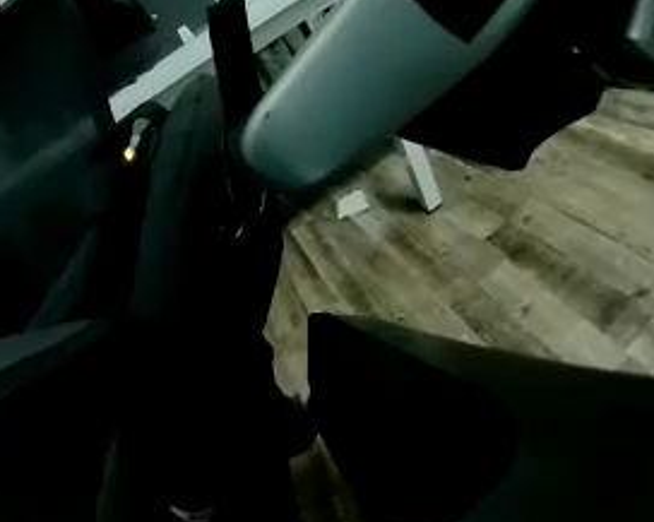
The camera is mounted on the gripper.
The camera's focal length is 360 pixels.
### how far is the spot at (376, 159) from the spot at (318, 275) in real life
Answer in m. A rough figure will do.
Measured point to point, the spot at (318, 275) and the spot at (376, 159) are 0.60 m apart.

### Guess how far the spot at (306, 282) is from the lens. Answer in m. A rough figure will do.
In camera coordinates, the spot at (306, 282) has a depth of 1.30 m.

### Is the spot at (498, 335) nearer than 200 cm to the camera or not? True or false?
true

